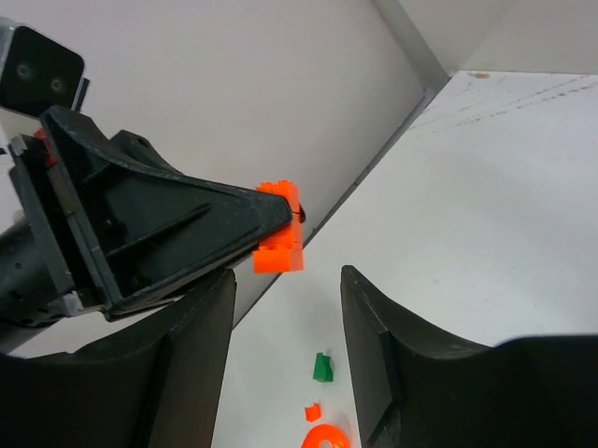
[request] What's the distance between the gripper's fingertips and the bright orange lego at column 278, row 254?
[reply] ~1.0 centimeters
